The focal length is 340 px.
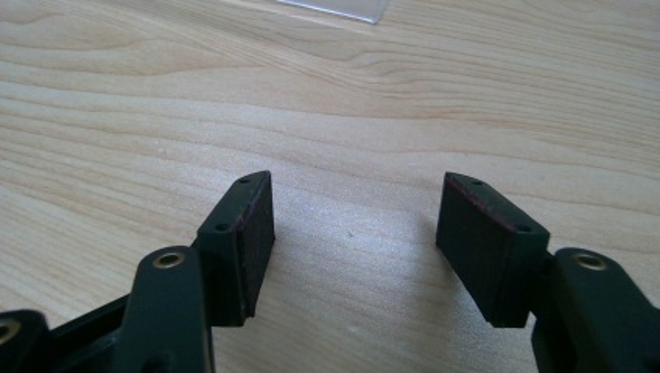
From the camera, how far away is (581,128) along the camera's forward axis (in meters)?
0.131

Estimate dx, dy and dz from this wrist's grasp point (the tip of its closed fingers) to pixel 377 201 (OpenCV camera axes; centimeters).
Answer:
(0.7, -0.1, 0.2)

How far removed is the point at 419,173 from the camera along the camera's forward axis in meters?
0.119

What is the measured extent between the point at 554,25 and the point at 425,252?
139 mm

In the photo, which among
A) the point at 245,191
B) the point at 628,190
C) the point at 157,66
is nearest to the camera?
the point at 245,191

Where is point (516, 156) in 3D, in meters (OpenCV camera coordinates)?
(0.069, -0.011, 0.124)

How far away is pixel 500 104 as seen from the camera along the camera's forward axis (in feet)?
0.447

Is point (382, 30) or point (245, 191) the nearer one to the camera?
point (245, 191)

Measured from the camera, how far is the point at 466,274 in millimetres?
82

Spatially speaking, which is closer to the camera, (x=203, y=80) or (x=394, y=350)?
(x=394, y=350)

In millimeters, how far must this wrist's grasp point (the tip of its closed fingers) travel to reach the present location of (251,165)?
40

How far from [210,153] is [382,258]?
7.1cm

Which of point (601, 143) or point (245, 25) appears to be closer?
point (601, 143)

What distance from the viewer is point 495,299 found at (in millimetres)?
70

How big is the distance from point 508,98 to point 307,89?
0.270ft

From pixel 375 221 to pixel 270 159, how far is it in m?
0.044

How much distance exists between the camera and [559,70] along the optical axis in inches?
5.78

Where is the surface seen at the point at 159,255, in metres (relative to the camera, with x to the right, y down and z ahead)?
(-0.032, 0.013, 0.064)

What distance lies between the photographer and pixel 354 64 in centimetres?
14.7

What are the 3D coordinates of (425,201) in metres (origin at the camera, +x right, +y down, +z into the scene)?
(0.032, 0.005, 0.114)

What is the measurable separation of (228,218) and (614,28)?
0.659 feet

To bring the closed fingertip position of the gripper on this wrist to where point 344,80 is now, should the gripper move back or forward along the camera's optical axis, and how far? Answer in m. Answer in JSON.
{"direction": "forward", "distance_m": 0.029}

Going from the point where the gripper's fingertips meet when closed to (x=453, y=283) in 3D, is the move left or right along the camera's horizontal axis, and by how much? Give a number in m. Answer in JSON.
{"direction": "right", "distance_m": 0.028}

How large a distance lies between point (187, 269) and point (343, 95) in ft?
0.321

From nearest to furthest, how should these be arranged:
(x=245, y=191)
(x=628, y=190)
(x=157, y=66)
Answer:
(x=245, y=191), (x=628, y=190), (x=157, y=66)

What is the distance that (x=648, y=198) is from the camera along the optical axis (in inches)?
4.55

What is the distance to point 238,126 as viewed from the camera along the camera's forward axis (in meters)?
0.129
